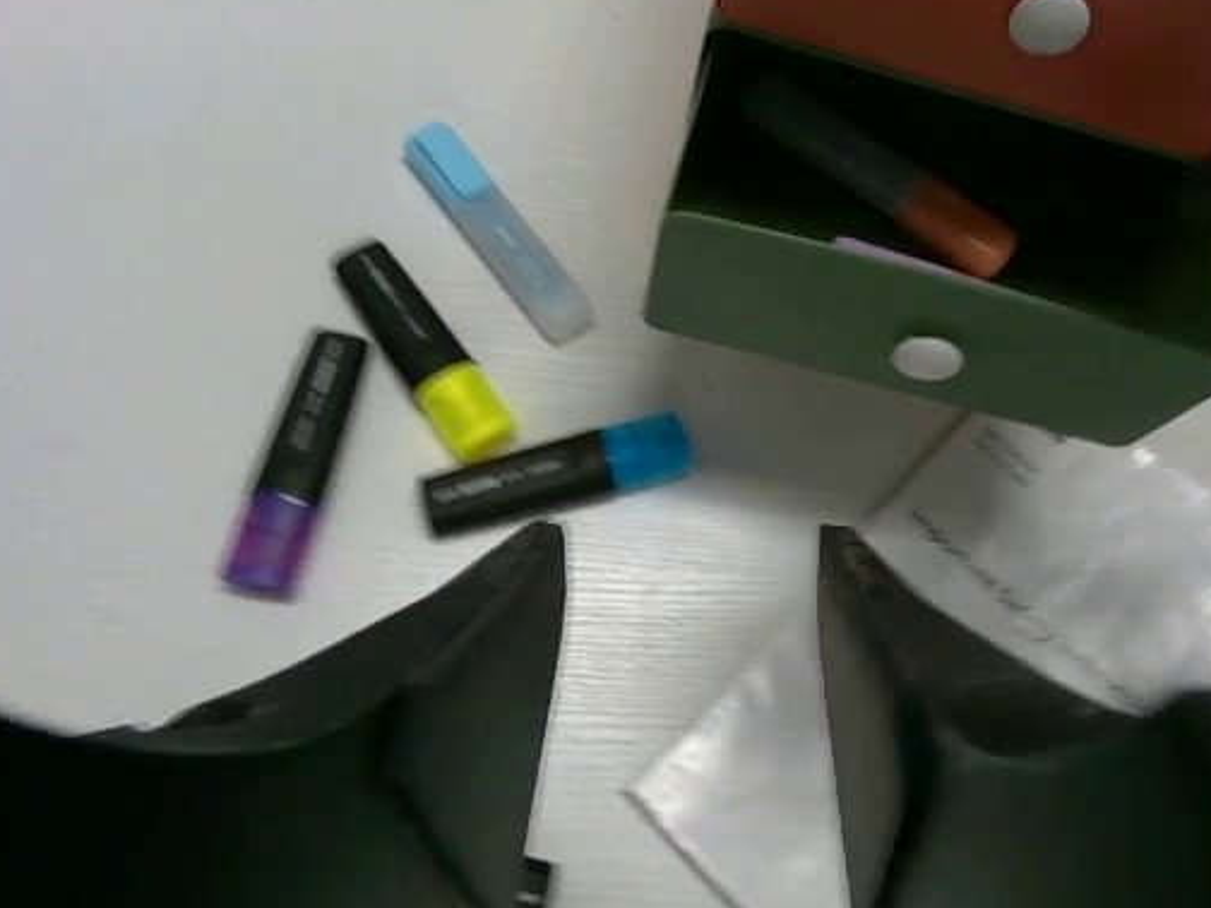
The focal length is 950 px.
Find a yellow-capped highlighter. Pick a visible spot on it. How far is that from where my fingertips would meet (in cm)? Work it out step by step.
Where the fingertips would meet: at (687, 545), depth ≈ 14.9 cm
Yellow-capped highlighter: at (443, 380), depth ≈ 37.0 cm
Forward = object depth − fingertip depth = 37.0 − 14.9 = 22.1 cm
Right of the fingertips ≈ -10.4 cm
Down from the fingertips ≈ -4.0 cm
Straight-line distance = √(forward² + right² + down²) = √(22.1² + (-10.4)² + (-4.0)²) = 24.8 cm
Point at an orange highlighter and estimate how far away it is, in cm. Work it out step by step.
Pixel: (971, 239)
Opposite edges: (745, 89), (1005, 263)
Apparent size = √((1005 − 745)² + (263 − 89)²) = 313 px
Physical size ≈ 11.9 cm
Depth = focal length × physical size ÷ apparent size = 950 × 11.9 ÷ 313 = 36.1 cm
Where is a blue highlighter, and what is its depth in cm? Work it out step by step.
Pixel: (438, 154)
Opposite edges: (417, 130), (578, 334)
Apparent size = √((578 − 417)² + (334 − 130)²) = 260 px
Physical size ≈ 11.7 cm
Depth = focal length × physical size ÷ apparent size = 950 × 11.7 ÷ 260 = 42.8 cm
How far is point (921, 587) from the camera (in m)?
0.387
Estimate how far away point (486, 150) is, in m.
0.435
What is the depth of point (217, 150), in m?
0.409
